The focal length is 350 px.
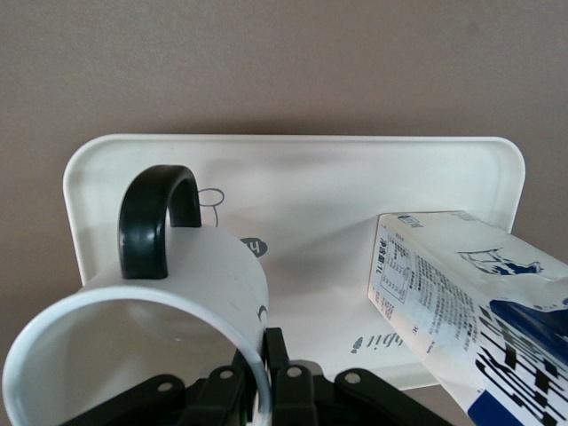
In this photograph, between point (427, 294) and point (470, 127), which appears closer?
point (427, 294)

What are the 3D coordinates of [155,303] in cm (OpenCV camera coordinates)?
(-7.4, 4.9, 19.2)

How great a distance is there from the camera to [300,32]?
202 mm

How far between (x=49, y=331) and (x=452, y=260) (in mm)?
195

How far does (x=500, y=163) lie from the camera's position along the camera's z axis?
0.835 feet

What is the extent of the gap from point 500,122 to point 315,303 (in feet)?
0.622

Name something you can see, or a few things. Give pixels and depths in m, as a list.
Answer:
- milk [461, 302]: 0.179 m
- cream tray [293, 177]: 0.229 m
- white cup [177, 293]: 0.113 m

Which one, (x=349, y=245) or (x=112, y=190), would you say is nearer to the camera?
(x=112, y=190)

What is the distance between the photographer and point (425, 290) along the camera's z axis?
20.7 cm

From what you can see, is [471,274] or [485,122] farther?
[485,122]

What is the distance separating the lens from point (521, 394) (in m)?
0.152

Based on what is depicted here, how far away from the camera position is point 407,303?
0.223 metres

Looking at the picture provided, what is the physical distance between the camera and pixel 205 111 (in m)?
0.206

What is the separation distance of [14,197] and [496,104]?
0.320 metres

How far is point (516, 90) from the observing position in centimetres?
24.0

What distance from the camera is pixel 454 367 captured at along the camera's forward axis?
18.6 cm

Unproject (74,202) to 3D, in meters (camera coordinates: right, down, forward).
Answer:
(-0.126, -0.008, 0.202)

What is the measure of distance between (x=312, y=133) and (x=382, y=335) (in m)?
0.181
